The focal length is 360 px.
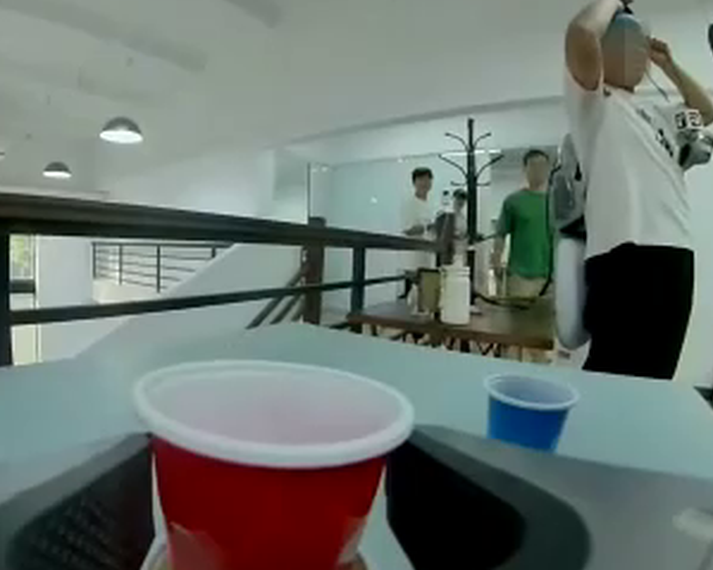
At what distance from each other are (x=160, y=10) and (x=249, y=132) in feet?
5.611

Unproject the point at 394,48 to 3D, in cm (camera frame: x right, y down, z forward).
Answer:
(45.5, -220.4, 307.0)

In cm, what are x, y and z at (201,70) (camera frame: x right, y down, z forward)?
(-193.3, -287.5, 396.2)

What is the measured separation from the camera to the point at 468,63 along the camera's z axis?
2827mm

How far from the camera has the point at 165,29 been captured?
3.086 metres

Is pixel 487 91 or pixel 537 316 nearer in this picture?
pixel 537 316

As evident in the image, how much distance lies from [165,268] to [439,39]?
4.658 meters

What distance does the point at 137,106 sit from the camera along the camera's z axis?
440.2 cm

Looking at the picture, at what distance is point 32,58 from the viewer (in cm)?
263.3

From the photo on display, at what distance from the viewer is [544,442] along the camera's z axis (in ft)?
0.844

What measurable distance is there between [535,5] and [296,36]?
241.9 cm

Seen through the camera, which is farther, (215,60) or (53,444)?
(215,60)

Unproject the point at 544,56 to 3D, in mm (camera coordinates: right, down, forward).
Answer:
(1609, -1772, 2555)

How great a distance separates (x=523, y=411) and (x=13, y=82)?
5560 mm

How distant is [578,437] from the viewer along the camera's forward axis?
0.364 metres

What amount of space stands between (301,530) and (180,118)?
5485mm

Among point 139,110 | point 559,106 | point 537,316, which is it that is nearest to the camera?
point 537,316

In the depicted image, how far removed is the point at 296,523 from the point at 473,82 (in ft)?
11.296

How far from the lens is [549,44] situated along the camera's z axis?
98.99 inches

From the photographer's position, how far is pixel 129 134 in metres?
3.290

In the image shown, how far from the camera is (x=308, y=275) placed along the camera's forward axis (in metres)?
3.660

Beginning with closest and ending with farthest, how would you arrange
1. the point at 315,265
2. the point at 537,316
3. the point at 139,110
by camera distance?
the point at 537,316 → the point at 315,265 → the point at 139,110
